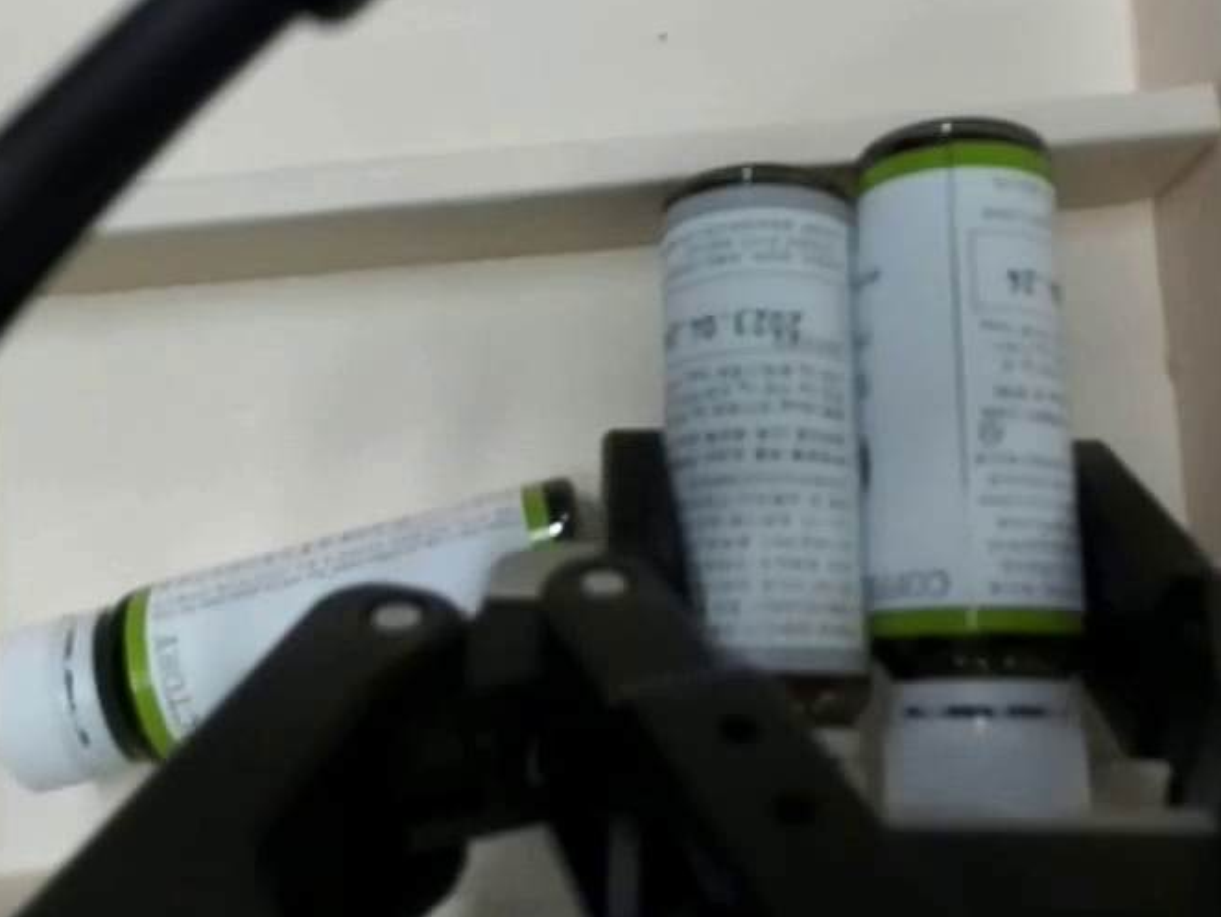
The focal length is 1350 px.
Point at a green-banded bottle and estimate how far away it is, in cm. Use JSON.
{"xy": [971, 381], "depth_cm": 15.6}
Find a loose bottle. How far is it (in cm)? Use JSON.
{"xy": [231, 626], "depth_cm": 17.8}
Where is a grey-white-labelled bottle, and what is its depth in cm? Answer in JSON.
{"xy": [758, 414], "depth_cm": 15.9}
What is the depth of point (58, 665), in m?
0.181
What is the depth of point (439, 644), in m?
0.115
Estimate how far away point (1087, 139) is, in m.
0.177
